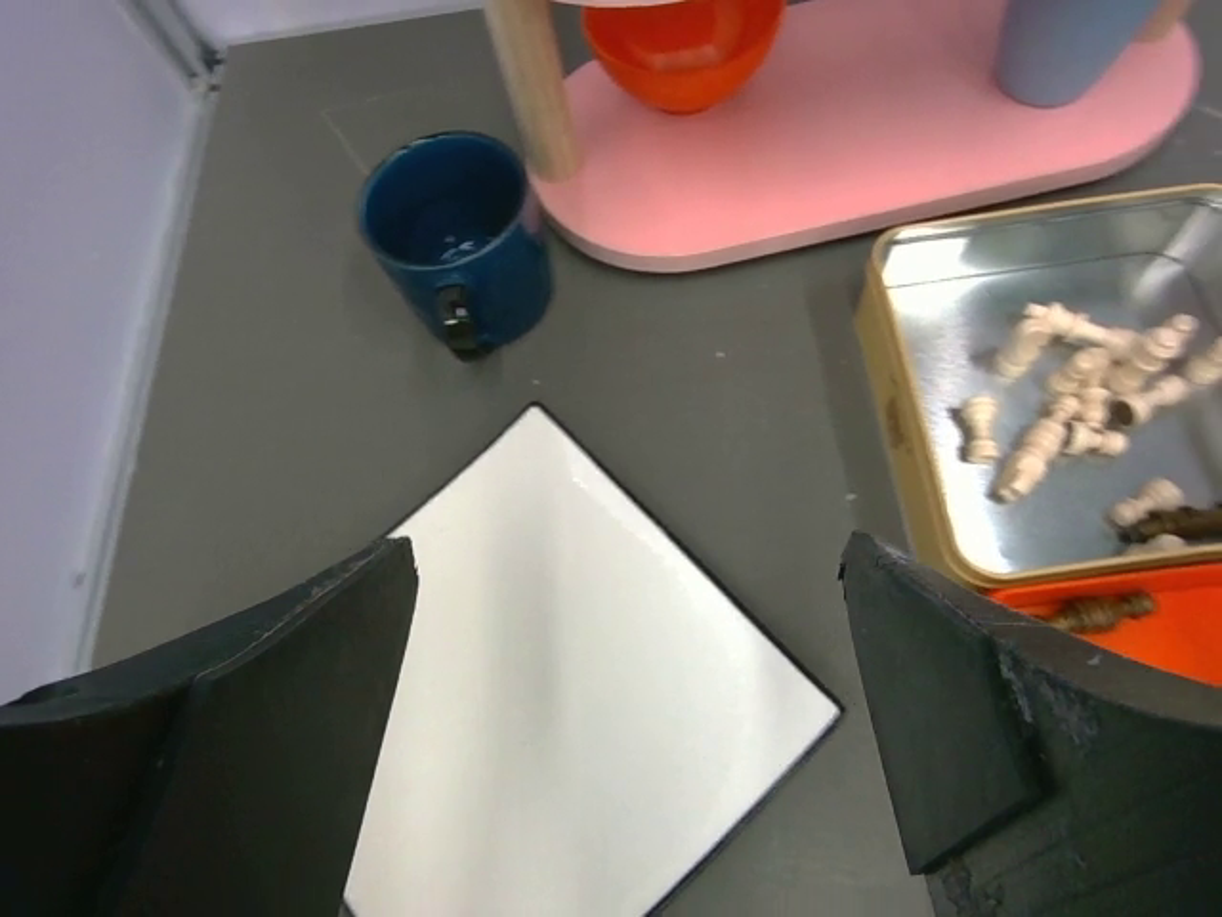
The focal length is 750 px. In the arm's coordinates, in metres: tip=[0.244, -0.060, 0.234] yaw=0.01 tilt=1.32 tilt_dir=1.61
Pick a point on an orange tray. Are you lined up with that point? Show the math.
Orange tray: pixel (1177, 640)
Where the gripper would land if it went straight down: (675, 700)
Offset right in the picture ≈ 0.223 m
Offset up in the picture ≈ 0.024 m
Picture right, in the arm's axes = (cos(yaw), sin(yaw)) = (cos(0.01), sin(0.01)) = (1.000, 0.010)
Picture up, in the arm's axes = (-sin(yaw), cos(yaw)) = (-0.010, 1.000)
Move = offset right · picture right + offset up · picture up = 0.223 · (1.000, 0.010) + 0.024 · (-0.010, 1.000) = (0.223, 0.026) m
New position = tip + move = (0.244, -0.060) + (0.223, 0.026) = (0.467, -0.034) m
Distance to move = √(0.223² + 0.026²) = 0.225 m
Lined up (within 0.02 m)? 0.225 ≥ 0.02, so no
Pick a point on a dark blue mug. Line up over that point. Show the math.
Dark blue mug: pixel (451, 220)
Where the gripper would land if it went straight down: (675, 700)
Offset right in the picture ≈ -0.121 m
Offset up in the picture ≈ 0.262 m
Picture right, in the arm's axes = (cos(yaw), sin(yaw)) = (cos(0.01), sin(0.01)) = (1.000, 0.010)
Picture up, in the arm's axes = (-sin(yaw), cos(yaw)) = (-0.010, 1.000)
Move = offset right · picture right + offset up · picture up = -0.121 · (1.000, 0.010) + 0.262 · (-0.010, 1.000) = (-0.124, 0.261) m
New position = tip + move = (0.244, -0.060) + (-0.124, 0.261) = (0.120, 0.201) m
Distance to move = √((-0.124)² + 0.261²) = 0.289 m
Lined up before moving (within 0.02 m)? 0.289 ≥ 0.02, so no
